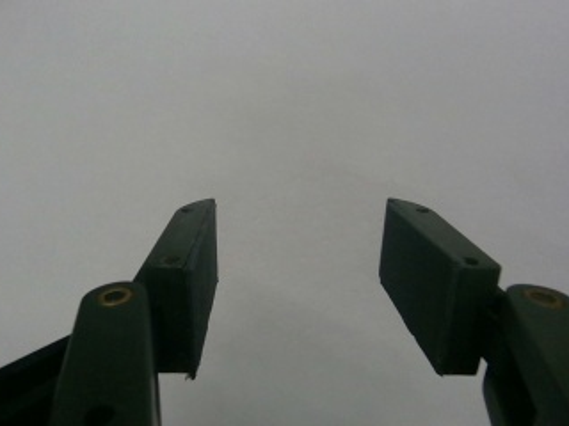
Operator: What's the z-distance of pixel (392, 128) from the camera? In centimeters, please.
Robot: Depth: 21 centimeters.
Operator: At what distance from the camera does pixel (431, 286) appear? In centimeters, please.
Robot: The camera is 8 centimeters from pixel (431, 286).
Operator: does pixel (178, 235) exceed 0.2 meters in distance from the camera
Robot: No.
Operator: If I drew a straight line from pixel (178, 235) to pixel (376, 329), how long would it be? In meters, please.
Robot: Close to 0.11 meters.
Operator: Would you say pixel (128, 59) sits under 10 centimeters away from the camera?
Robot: No.
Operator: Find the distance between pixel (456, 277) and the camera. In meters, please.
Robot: 0.07 meters or so.
